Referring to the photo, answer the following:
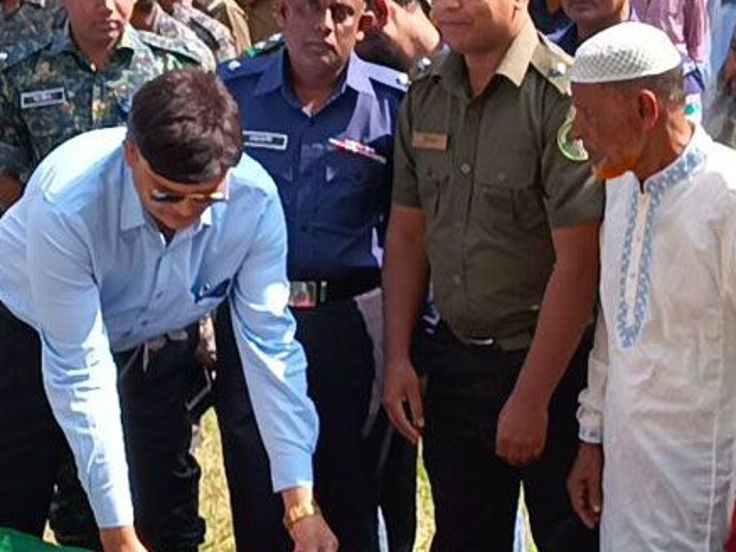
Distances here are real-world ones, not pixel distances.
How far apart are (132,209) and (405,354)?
0.89m

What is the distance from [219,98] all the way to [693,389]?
46.2 inches

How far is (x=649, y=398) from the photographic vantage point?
3815 mm

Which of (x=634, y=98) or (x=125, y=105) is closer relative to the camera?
(x=634, y=98)

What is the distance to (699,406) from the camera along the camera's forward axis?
3.76 metres

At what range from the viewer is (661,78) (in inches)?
144

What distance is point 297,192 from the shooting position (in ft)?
14.8

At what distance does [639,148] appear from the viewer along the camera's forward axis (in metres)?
3.72

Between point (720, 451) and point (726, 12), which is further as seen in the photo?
point (726, 12)

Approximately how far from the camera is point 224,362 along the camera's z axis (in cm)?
442

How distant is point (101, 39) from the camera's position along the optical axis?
195 inches

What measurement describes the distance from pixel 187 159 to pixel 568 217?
1.03m

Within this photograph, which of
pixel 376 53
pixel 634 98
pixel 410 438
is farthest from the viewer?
pixel 376 53

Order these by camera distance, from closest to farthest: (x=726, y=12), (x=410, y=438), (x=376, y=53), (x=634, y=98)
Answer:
(x=634, y=98)
(x=410, y=438)
(x=376, y=53)
(x=726, y=12)

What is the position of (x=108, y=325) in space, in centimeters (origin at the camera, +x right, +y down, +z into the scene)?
(-60, 12, 412)

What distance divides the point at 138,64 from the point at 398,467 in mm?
1348

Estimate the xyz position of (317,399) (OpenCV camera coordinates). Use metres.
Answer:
(-0.13, 0.31, 4.48)

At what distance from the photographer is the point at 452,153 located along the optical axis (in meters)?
4.25

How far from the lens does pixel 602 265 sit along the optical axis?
398 centimetres

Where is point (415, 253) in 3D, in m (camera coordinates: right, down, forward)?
(0.12, -0.06, 4.41)

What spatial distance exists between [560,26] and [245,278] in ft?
8.90

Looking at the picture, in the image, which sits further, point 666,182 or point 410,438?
point 410,438

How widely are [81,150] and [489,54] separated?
101 cm
